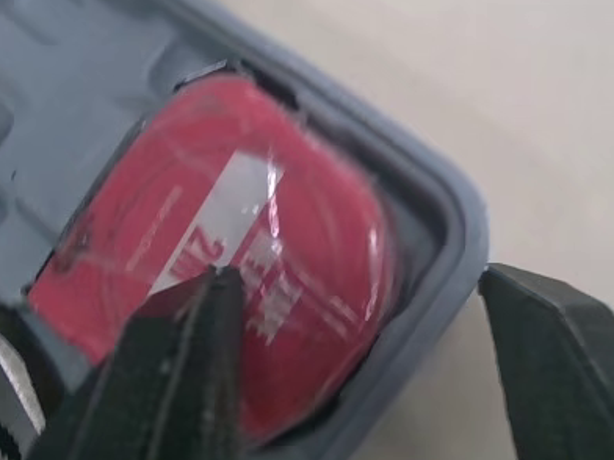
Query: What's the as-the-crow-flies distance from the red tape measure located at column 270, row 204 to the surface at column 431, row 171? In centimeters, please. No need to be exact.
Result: About 3 centimeters.
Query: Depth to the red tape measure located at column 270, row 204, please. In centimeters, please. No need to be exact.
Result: About 10 centimeters.
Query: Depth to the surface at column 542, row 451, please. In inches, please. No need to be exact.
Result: About 3 inches.
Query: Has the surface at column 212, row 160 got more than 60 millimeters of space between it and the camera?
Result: Yes.
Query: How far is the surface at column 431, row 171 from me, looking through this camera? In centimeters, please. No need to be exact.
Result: About 10 centimeters.
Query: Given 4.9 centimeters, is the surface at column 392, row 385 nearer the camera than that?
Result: No.
